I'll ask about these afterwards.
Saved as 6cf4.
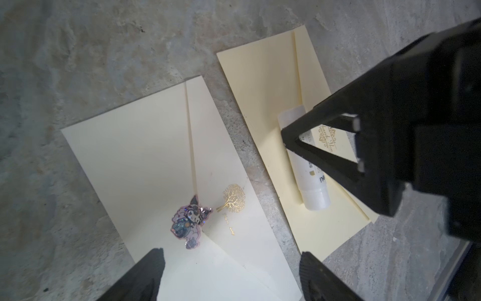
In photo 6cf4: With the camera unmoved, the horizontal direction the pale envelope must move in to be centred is right.
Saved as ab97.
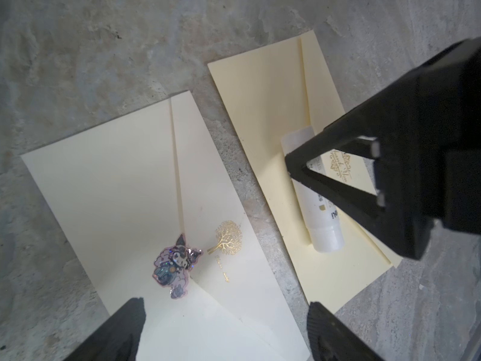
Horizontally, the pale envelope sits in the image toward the left.
